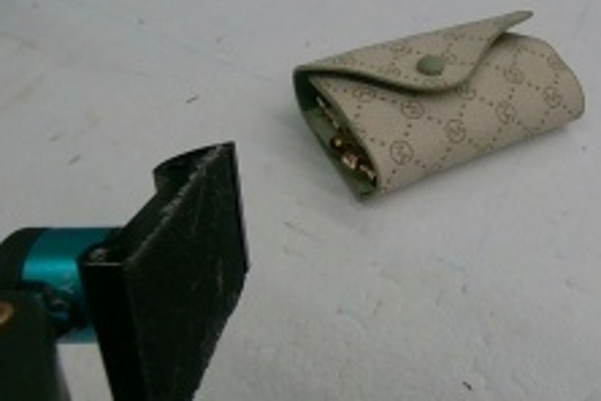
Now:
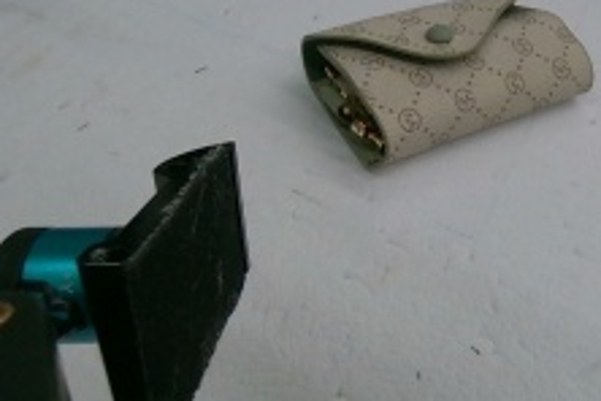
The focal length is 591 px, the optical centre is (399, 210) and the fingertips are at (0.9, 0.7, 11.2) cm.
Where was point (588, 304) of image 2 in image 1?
[580, 337]
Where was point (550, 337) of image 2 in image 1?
[543, 371]
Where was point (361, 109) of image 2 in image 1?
[353, 142]
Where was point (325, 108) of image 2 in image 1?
[316, 138]
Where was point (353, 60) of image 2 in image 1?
[344, 93]
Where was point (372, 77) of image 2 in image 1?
[363, 109]
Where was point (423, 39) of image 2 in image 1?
[414, 70]
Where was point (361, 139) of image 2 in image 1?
[353, 171]
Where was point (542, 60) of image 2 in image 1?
[533, 89]
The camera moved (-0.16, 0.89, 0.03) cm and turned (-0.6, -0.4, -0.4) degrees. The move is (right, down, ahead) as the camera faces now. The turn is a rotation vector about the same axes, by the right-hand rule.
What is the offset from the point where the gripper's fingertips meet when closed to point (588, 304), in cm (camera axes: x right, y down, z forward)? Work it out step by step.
Same point in image 1: (580, 337)
Lens distortion: small
With the camera's turn undone = (580, 337) rotated by (0.6, 0.4, 0.4) degrees = (583, 332)
Disparity in y = 332 - 304 = 28 px
Pixels from centre = 332 - 210 = 122 px
Depth = (focal length * move down - pixels from centre * move ahead) / disparity = (591 * 0.89 - 122 * 0.03) / 28 = (525.99 - 3.66) / 28 = 522.33 / 28 = 18.7 cm
Right of the camera = (x - centre x) * depth / focal length = (588 - 399) * 18.7 / 591 = 6.0 cm
Down from the camera = (y - centre y) * depth / focal length = (304 - 210) * 18.7 / 591 = 3.0 cm
From the fingertips = (right, down, depth) - fingertips = (6.0, 3.0, 18.7) - (0.9, 0.7, 11.2) = (5.1, 2.3, 7.5) cm
Between the fingers? no
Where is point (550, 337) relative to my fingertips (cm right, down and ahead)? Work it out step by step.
Same point in image 1: (543, 371)
Lens distortion: small
With the camera's turn undone = (543, 371) rotated by (0.6, 0.4, 0.4) degrees = (546, 366)
Disparity in y = 366 - 337 = 29 px
Pixels from centre = 366 - 210 = 156 px
Depth = (focal length * move down - pixels from centre * move ahead) / disparity = (591 * 0.89 - 156 * 0.03) / 29 = (525.99 - 4.68) / 29 = 521.31 / 29 = 18.0 cm
Right of the camera = (x - centre x) * depth / focal length = (550 - 399) * 18.0 / 591 = 4.6 cm
Down from the camera = (y - centre y) * depth / focal length = (337 - 210) * 18.0 / 591 = 3.9 cm
From the fingertips = (right, down, depth) - fingertips = (4.6, 3.9, 18.0) - (0.9, 0.7, 11.2) = (3.7, 3.2, 6.8) cm
Between the fingers? no
